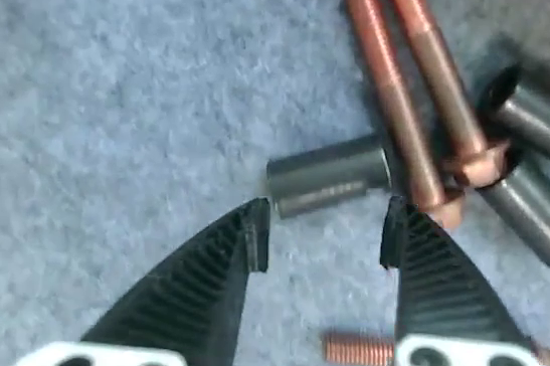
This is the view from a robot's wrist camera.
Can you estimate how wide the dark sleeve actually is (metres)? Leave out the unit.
0.018
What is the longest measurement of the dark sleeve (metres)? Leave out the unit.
0.039
